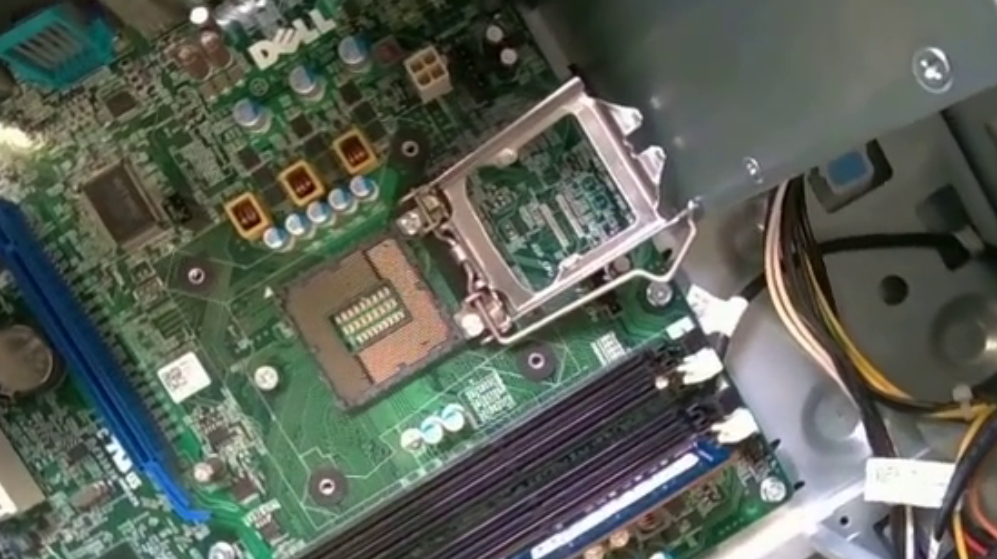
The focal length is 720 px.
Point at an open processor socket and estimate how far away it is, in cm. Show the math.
Location: (371, 309)
Endpoints: (334, 261), (404, 376)
Apparent size = √((404 - 334)² + (376 - 261)²) = 135 px
Actual size ≈ 4.0 cm
Distance = focal length · actual size / apparent size = 720 · 4.0 / 135 = 21.3 cm
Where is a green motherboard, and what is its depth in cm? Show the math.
Location: (200, 521)
Endpoints: (37, 87), (393, 496)
Apparent size = √((393 - 37)² + (496 - 87)²) = 542 px
Actual size ≈ 16.0 cm
Distance = focal length · actual size / apparent size = 720 · 16.0 / 542 = 21.3 cm
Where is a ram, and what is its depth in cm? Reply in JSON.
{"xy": [625, 505], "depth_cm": 19.5}
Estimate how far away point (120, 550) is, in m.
0.216
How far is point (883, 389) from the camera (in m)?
0.223
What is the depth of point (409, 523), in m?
0.215
